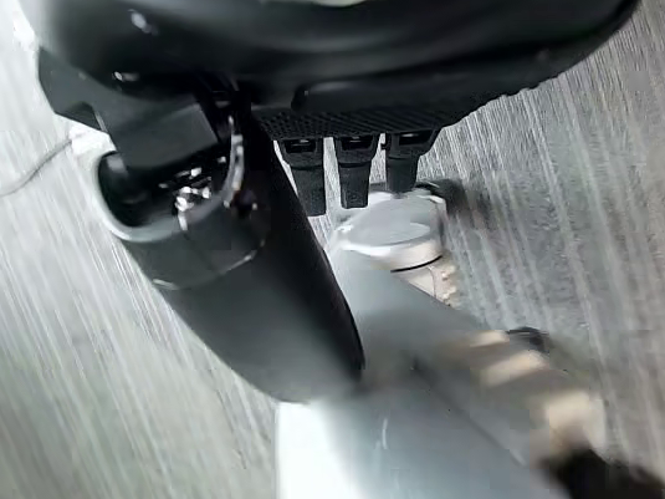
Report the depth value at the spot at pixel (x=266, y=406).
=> 76.8 centimetres.
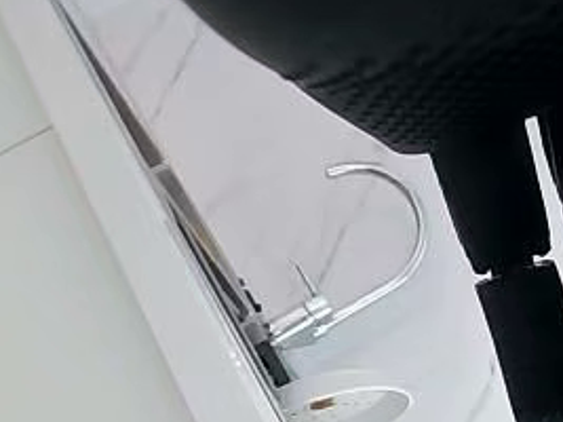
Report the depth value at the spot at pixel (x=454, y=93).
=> 7.2 centimetres.
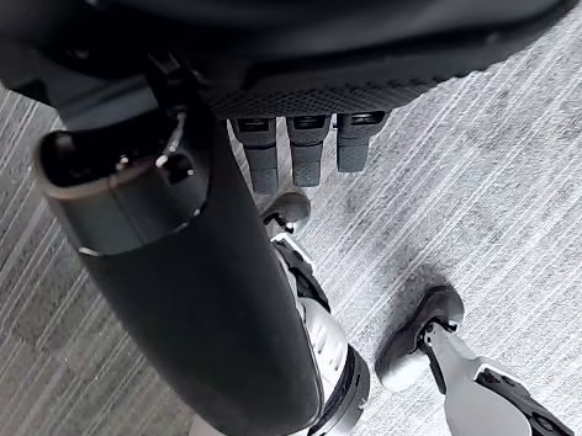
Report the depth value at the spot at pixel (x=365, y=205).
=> 60.0 centimetres.
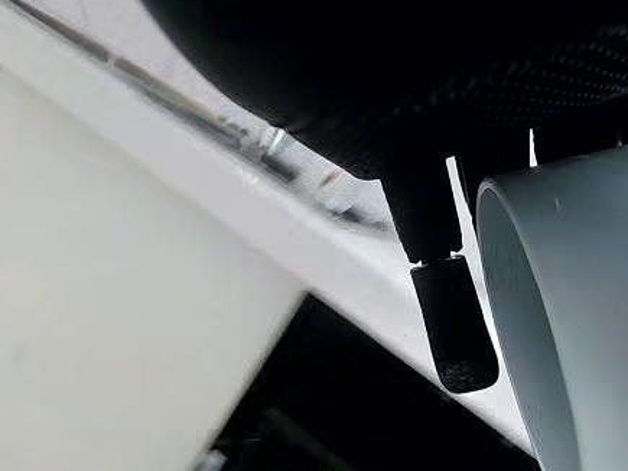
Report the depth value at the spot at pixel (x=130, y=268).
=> 40.6 centimetres.
